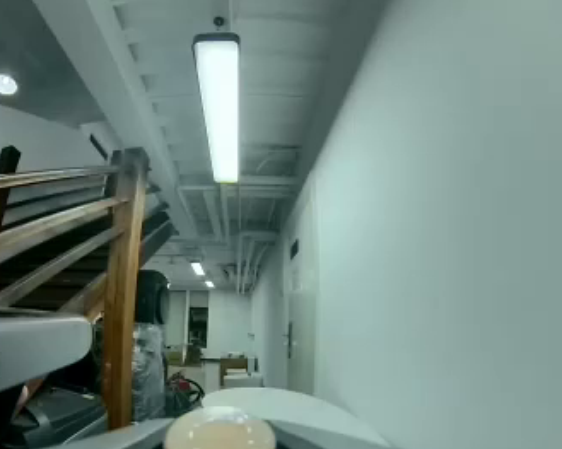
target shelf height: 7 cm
Quick one: depth of the surface at (281,267)?

2.75 m

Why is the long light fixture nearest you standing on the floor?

It isn't on the floor; it hangs from the ceiling.

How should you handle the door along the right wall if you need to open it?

Grip its handle, turn it gently, and move the door slowly while checking that the way is clear.

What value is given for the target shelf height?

The target shelf height is 7 cm.

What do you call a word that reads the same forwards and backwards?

A palindrome

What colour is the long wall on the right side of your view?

White

